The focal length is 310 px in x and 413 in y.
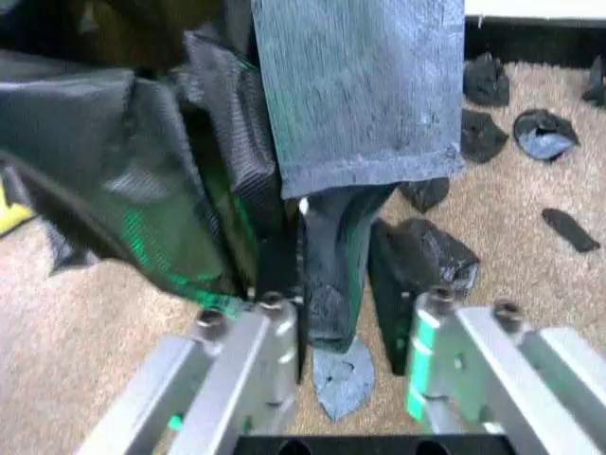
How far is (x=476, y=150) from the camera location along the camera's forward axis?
39.6 cm

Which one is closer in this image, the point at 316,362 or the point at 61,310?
the point at 316,362

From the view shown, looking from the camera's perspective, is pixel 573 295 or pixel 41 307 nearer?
pixel 573 295

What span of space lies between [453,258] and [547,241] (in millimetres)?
106

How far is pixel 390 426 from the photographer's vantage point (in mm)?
286

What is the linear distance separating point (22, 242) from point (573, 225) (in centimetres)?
72.5

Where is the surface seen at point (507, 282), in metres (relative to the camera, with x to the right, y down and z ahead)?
(0.222, 0.043, 0.327)

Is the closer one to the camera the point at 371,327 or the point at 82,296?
the point at 371,327

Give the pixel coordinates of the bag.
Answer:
(330, 275)

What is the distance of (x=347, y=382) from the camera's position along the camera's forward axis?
0.31 meters

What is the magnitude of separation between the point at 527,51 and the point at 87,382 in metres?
0.66

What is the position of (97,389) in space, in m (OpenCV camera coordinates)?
(-0.230, 0.136, 0.345)

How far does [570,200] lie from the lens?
35.4 centimetres

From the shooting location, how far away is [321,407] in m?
0.30

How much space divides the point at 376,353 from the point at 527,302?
16.2 cm

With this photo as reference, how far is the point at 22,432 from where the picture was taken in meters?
0.34

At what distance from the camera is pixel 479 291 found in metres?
0.33

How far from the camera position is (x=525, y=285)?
323mm
